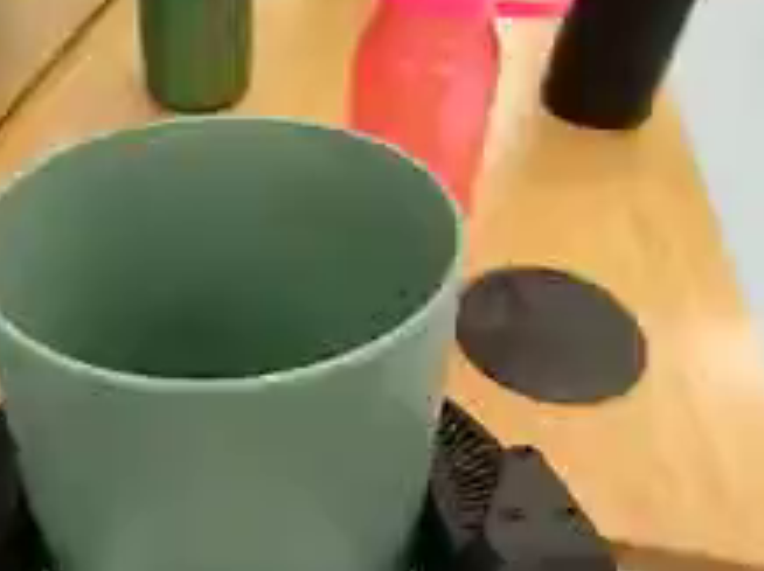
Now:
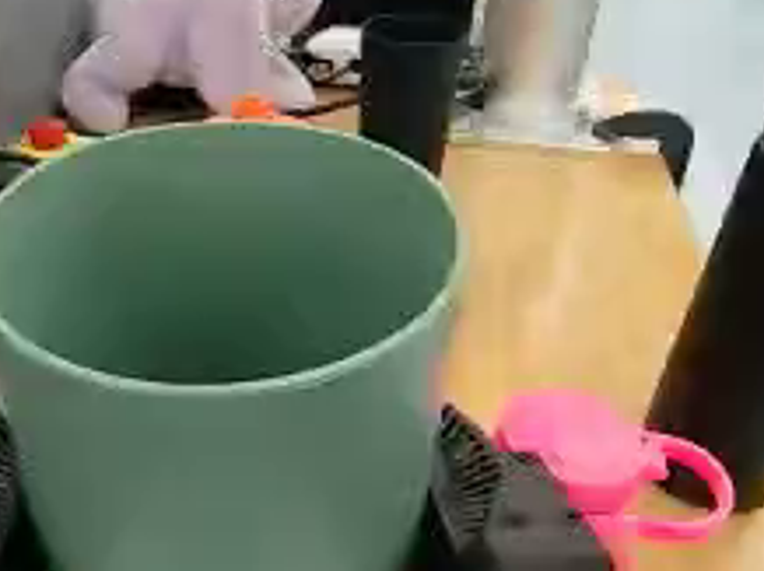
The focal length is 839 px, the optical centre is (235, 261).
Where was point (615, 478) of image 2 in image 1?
out of view
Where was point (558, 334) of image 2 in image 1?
hidden
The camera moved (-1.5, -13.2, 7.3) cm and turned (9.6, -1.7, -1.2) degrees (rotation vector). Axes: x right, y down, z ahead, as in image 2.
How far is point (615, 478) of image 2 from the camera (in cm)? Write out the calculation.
Match in image 1: out of view, so can't triangulate
Depth by eye ≈ 26.9 cm
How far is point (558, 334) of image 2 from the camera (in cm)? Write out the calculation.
Match in image 1: hidden, so can't triangulate
Depth by eye ≈ 60.8 cm
